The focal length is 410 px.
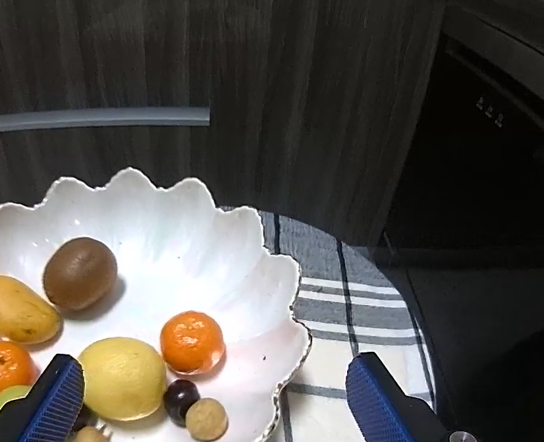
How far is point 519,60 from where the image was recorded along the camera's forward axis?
1.413ft

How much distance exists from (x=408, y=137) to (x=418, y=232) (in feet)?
0.64

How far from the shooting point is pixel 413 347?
32.7cm

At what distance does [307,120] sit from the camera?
77.7cm

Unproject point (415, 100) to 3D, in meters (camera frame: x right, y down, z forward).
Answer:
(0.287, -0.237, 0.744)

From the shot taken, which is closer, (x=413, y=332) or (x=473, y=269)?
(x=413, y=332)

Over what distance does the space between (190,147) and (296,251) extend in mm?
466

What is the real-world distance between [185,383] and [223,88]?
1.937 ft

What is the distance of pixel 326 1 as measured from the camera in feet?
2.06

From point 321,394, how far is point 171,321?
0.411ft

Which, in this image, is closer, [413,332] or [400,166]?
[413,332]

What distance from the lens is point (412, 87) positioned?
73.5cm

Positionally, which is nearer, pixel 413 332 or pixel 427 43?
pixel 413 332

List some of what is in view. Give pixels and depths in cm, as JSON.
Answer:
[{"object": "white scalloped dish", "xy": [248, 223], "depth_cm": 32.3}, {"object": "lemon", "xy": [121, 378], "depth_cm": 21.8}]

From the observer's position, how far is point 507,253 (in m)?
0.49

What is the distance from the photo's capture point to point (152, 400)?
22.3 centimetres

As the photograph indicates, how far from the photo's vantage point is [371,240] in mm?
985

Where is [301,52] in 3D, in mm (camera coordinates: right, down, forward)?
(61, -303, 687)
